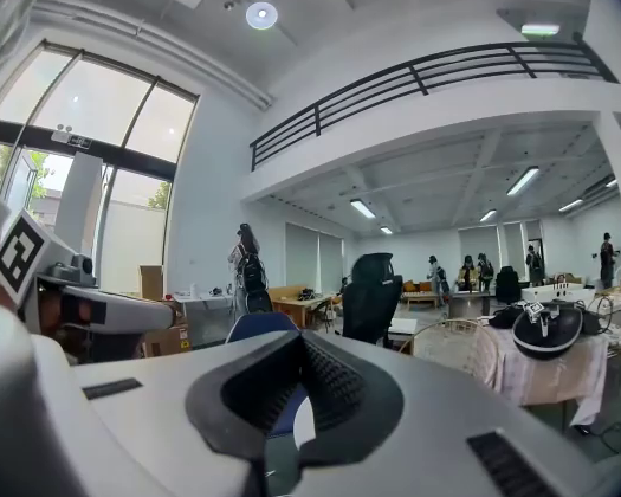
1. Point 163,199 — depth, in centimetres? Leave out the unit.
228.9
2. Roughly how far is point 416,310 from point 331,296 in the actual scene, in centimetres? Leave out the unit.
265.9
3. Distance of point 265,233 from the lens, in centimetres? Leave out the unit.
357.0
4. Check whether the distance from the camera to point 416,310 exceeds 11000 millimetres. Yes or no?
No.
